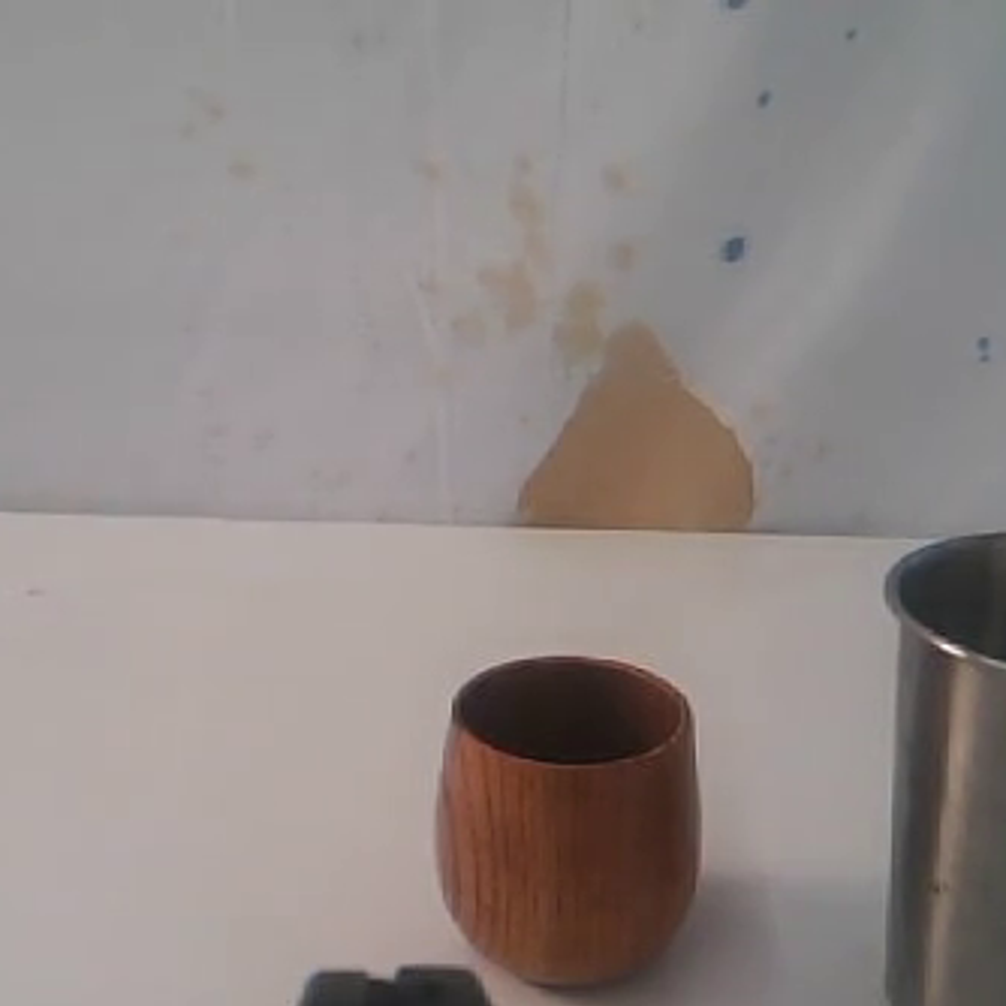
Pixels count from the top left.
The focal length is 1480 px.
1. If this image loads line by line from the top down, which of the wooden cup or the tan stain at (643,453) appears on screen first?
The tan stain.
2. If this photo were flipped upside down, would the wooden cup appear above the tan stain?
Yes.
